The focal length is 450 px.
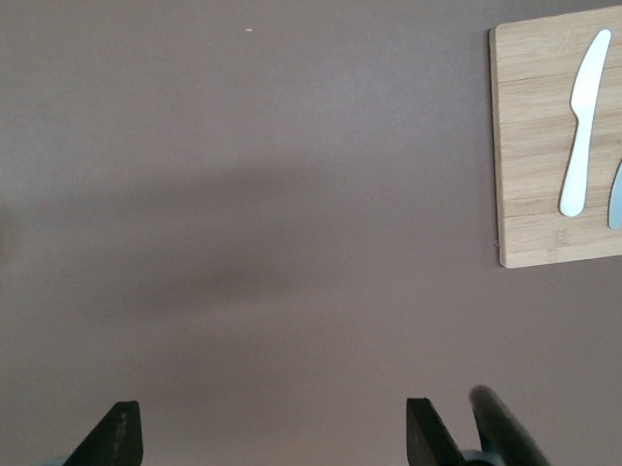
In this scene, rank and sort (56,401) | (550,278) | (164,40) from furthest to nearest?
(56,401), (550,278), (164,40)

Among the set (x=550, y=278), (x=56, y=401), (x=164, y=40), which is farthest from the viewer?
(x=56, y=401)

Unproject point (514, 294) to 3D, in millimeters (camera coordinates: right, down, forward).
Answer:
(219, 66, 485)

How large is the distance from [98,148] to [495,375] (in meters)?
0.495

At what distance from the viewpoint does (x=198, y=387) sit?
0.508 meters

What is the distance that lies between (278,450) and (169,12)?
0.489 m

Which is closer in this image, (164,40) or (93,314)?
(164,40)

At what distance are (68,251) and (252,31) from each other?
301mm

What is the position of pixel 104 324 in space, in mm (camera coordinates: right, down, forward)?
(-231, 103, 495)

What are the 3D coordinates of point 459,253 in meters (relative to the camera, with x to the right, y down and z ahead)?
(0.157, 0.022, 0.477)

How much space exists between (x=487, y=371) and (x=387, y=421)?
0.416 feet

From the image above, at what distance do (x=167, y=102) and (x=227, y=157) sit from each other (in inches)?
3.12

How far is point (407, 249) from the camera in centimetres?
47.7

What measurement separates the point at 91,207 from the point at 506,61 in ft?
1.441

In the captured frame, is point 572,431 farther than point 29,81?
Yes

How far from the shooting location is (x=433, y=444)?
0.117 meters

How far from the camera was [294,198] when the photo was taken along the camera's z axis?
1.532ft

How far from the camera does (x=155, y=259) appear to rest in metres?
0.480

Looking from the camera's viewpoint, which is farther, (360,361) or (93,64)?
(360,361)

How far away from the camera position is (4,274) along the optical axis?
0.484 m

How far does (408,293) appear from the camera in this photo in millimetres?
486

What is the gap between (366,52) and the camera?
439 millimetres

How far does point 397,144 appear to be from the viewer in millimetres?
456
